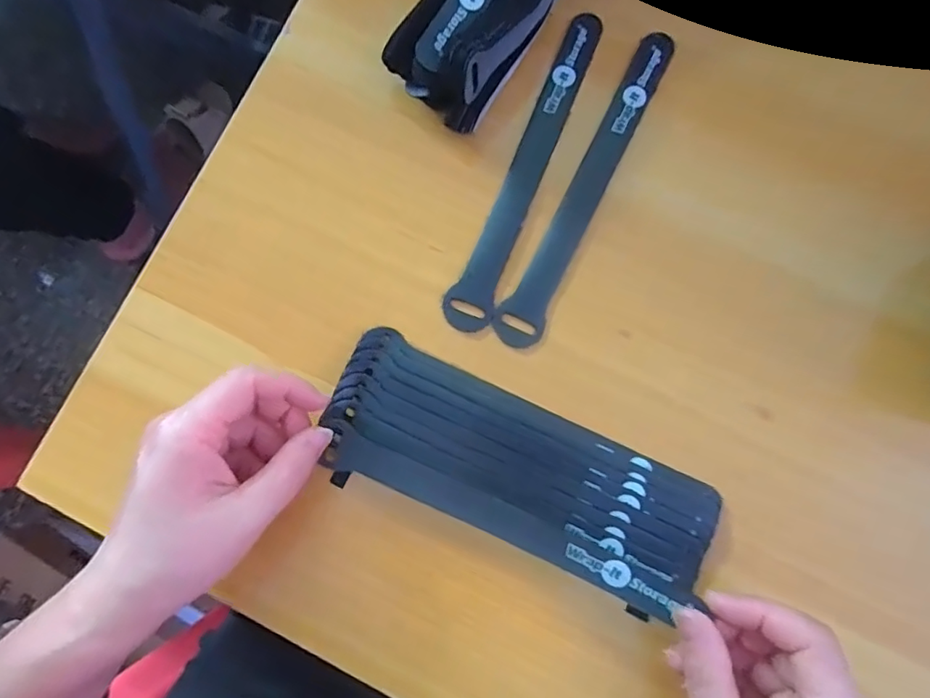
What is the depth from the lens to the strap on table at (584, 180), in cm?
32.3
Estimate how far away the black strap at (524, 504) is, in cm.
27.0
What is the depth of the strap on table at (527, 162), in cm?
32.6
